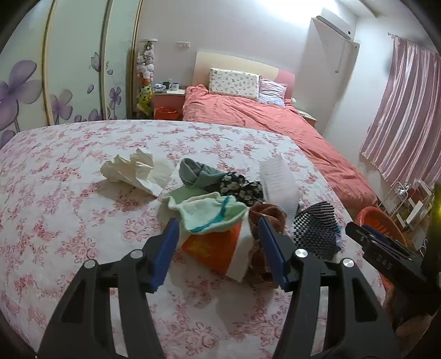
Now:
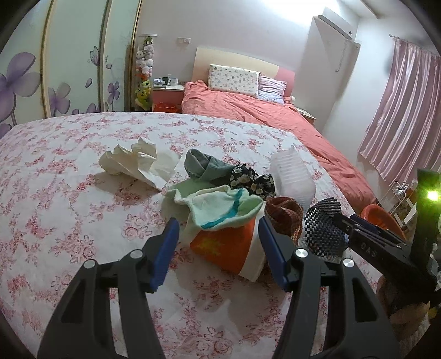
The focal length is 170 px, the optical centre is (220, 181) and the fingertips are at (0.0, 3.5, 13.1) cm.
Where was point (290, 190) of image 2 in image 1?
[276, 196]
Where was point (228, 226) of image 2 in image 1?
[214, 230]
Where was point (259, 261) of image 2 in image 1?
[244, 263]
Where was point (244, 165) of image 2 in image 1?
[234, 173]
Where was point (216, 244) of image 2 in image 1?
[205, 247]
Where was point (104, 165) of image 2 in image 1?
[105, 173]
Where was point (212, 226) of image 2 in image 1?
[200, 231]
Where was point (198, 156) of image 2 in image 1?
[191, 165]
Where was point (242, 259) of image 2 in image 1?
[229, 261]
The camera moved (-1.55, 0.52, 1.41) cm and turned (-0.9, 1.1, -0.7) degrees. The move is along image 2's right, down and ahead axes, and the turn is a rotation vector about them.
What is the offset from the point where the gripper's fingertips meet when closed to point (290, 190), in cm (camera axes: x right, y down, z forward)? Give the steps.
In image 1: (276, 196)
Lens distortion: too large to triangulate
Depth by eye ≈ 16.4 cm
Right of the camera ≈ 7.2 cm
Down from the camera ≈ 0.9 cm
From the fingertips = (right, down, depth) − fingertips = (7.2, 0.9, 16.4) − (0.0, 3.5, 13.1) = (7.2, -2.6, 3.3) cm
Between the fingers? no
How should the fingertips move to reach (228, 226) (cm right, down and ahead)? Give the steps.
In image 1: (214, 230)
Lens distortion: small
With the camera's turn undone = (214, 230) rotated by (0.9, -1.1, 0.7) degrees = (210, 227)
Parallax in x = 210 − 228 = -18 px
Pixels from centre = 210 − 220 = -10 px
Depth = (focal length × move right − pixels from centre × move ahead) ÷ parallax = (170 × (-1.55) − (-10) × 1.41) ÷ (-18) = (-263.5 − (-14.1)) ÷ (-18) = -249.4 ÷ (-18) = 13.9 cm
Right of the camera = (x − centre x) × depth ÷ focal length = (228 − 220) × 13.9 ÷ 170 = 0.7 cm
Down from the camera = (y − centre y) × depth ÷ focal length = (226 − 181) × 13.9 ÷ 170 = 3.7 cm
From the fingertips = (right, down, depth) − fingertips = (0.7, 3.7, 13.9) − (0.0, 3.5, 13.1) = (0.7, 0.2, 0.8) cm
Between the fingers? maybe
